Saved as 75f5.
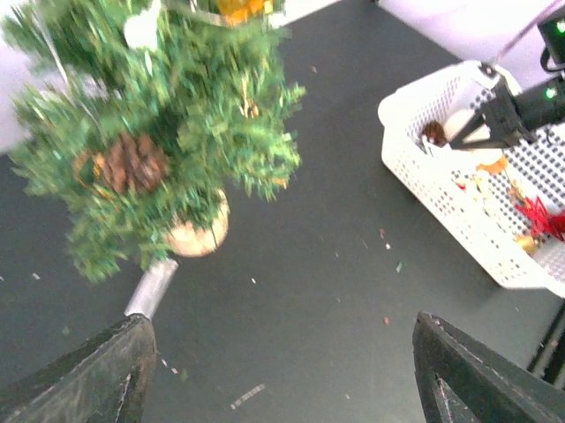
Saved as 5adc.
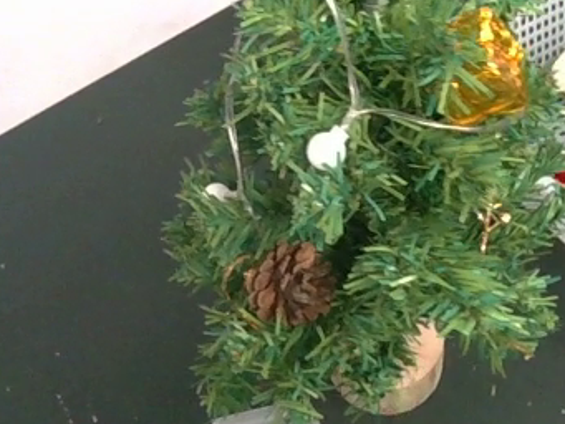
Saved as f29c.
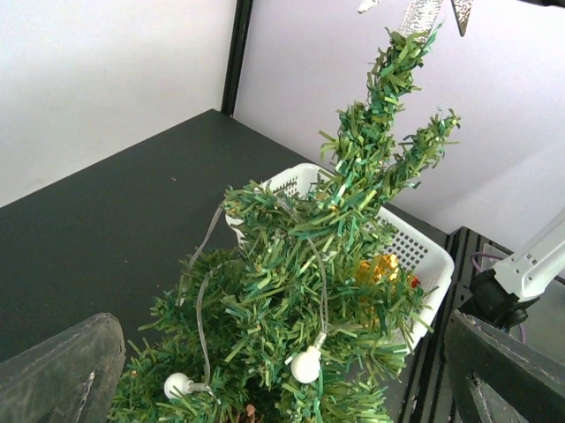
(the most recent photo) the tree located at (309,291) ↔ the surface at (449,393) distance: 0.500 metres
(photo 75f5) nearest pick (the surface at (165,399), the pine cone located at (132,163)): The pine cone located at (132,163)
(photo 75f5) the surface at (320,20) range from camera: 0.761 metres
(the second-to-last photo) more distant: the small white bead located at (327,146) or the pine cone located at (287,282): The pine cone
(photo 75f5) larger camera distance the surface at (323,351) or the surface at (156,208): The surface at (323,351)
